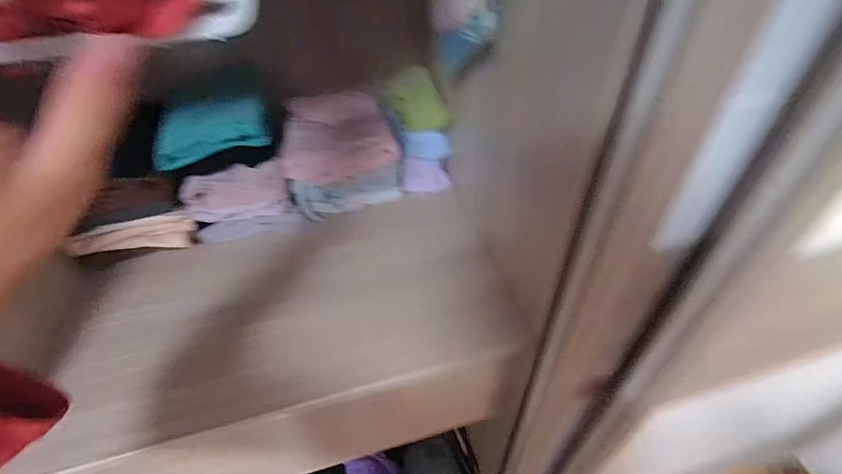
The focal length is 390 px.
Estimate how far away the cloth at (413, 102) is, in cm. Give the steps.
Edge pixels: (406, 68), (439, 131)
Physical size ≈ 11.2 cm
Size in pixels = √((439 - 406)² + (131 - 68)²) = 71 px
Distance = focal length × physical size / size in pixels = 390 × 11.2 / 71 = 61.5 cm
